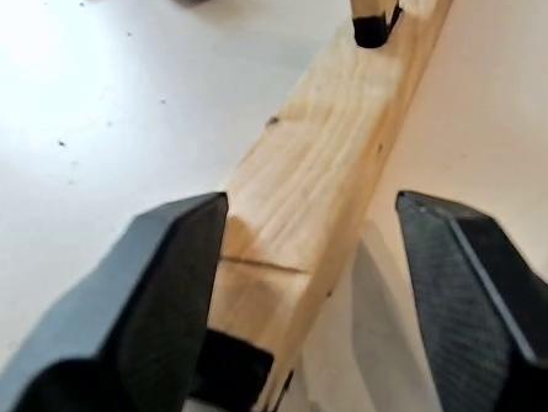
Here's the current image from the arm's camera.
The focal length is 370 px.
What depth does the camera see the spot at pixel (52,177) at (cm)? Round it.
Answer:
roughly 16 centimetres
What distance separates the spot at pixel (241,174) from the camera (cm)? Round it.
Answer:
roughly 12 centimetres
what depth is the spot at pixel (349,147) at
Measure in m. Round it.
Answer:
roughly 0.12 metres
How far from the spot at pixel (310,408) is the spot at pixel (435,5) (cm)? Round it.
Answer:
roughly 17 centimetres
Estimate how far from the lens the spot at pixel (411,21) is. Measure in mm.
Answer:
roughly 153 millimetres
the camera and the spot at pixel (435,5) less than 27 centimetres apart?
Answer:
yes
